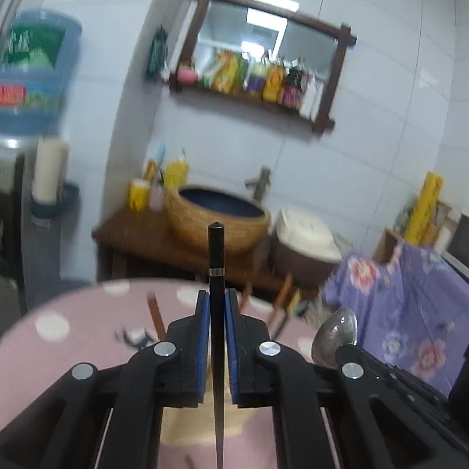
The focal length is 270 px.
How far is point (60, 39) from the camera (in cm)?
50.8
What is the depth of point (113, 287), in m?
0.59
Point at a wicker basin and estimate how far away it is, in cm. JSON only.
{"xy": [189, 206], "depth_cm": 83.4}
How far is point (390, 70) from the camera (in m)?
0.95
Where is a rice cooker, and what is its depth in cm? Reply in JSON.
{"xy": [304, 248], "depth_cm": 77.3}
